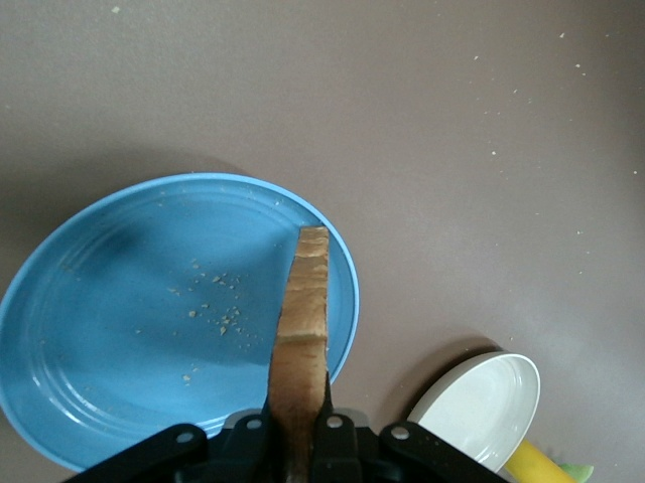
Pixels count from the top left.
**Need depth of the blue plate @ <121, 332> from the camera.
1: 14.7 centimeters 2: 22.2 centimeters**
2

**Which has more distance from the camera: pixel <370, 338> or pixel <17, 45>?
1: pixel <17, 45> 2: pixel <370, 338>**
2

**Of pixel <443, 289> and pixel <390, 215>, which is a longer way from the camera?
1: pixel <390, 215> 2: pixel <443, 289>**
2

**If I'm looking through this camera, how far away is pixel <629, 295>?
1: 25.1 centimeters 2: 51.7 centimeters**
2

**Let me check the distance from pixel <370, 338> to the blue plate @ <121, 332>.
1: 9.1 centimeters 2: 4.4 centimeters 3: 18.7 centimeters**
3

**Which is nearer to us in this shot, pixel <245, 345> or pixel <460, 394>?
1: pixel <245, 345> 2: pixel <460, 394>**
1

